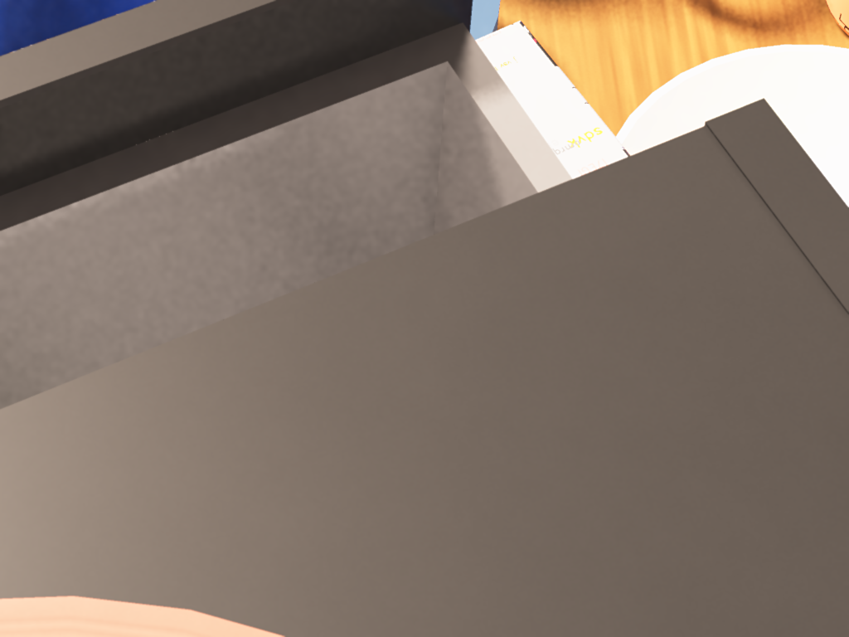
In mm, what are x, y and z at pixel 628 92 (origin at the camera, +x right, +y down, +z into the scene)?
(73, -81, 883)

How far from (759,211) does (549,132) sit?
225 millimetres

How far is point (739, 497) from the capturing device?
40.8 cm

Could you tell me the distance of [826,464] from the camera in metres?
0.412

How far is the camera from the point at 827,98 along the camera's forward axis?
86.6cm

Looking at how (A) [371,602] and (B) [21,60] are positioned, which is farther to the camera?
(B) [21,60]

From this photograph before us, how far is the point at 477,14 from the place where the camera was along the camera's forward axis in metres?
0.837

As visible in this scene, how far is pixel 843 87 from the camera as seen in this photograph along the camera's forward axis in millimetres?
866

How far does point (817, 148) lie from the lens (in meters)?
0.865

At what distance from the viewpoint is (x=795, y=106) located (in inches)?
34.09

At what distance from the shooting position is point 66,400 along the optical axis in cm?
41.2

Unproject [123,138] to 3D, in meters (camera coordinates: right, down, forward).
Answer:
(-0.060, -0.036, 0.493)

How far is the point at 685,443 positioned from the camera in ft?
1.355

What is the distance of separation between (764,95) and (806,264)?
1.435 ft

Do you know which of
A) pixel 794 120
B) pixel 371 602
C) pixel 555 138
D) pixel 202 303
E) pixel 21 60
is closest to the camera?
pixel 371 602

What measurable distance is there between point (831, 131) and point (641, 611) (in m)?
0.496

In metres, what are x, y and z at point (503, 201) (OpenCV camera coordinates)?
(0.017, -0.024, 0.514)

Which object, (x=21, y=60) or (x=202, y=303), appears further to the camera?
(x=202, y=303)

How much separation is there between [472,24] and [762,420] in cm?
43.6

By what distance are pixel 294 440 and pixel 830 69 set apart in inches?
19.53

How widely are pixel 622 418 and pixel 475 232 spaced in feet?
0.148

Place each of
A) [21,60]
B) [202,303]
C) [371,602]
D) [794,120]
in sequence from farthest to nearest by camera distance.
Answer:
[794,120], [202,303], [21,60], [371,602]
